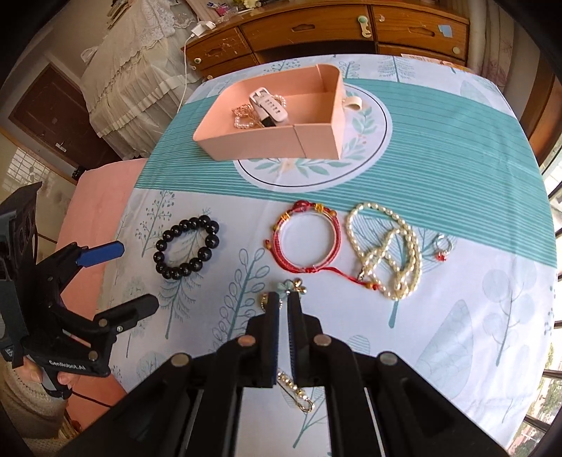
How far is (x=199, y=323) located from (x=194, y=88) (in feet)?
4.06

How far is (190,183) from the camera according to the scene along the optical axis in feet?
0.89

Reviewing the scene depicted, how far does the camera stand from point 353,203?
7.19 inches

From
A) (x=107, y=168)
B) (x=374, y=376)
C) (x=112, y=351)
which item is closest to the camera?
(x=374, y=376)

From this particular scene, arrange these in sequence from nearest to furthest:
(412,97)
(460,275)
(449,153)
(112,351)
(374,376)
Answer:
(374,376) → (460,275) → (449,153) → (412,97) → (112,351)

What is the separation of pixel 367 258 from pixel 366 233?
0.078ft

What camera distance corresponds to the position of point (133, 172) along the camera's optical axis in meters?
0.65

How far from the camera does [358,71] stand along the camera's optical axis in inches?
9.59

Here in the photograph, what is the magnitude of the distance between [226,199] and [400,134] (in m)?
0.21

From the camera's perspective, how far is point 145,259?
261 mm

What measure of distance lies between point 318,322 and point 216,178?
0.22m

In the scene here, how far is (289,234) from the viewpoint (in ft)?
0.64

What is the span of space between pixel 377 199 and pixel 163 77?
3.918ft

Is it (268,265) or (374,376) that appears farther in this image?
(268,265)

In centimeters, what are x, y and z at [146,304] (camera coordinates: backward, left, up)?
(-13.3, 10.2, -4.6)

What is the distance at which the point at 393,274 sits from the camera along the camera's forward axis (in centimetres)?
15.3

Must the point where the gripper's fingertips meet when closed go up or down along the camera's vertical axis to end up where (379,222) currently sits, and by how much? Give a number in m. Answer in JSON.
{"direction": "up", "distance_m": 0.054}

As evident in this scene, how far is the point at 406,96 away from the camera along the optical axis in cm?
20.0

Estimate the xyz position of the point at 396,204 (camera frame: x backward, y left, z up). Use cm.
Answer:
(-16.8, -10.1, 3.3)

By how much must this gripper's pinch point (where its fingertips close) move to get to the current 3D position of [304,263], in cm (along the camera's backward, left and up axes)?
(-5.3, -1.8, 1.9)

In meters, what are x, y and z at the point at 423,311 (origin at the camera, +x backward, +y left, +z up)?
(-0.134, -0.110, -0.054)

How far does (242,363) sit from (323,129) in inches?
7.11

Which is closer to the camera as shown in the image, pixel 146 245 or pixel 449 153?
pixel 449 153

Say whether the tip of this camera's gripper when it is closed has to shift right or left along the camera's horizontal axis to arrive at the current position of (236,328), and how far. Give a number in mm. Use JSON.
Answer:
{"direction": "left", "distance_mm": 42}

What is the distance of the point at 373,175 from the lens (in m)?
0.18

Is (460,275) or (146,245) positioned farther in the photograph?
(146,245)

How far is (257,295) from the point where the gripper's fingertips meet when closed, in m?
0.06
